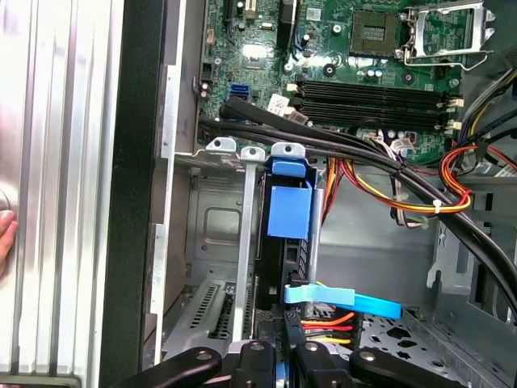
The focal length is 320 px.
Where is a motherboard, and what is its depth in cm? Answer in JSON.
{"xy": [321, 54], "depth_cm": 29.8}
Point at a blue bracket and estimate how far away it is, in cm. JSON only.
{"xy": [343, 298], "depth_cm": 15.6}
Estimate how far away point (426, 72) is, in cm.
29.8
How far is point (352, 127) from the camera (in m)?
0.279
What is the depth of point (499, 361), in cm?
22.8
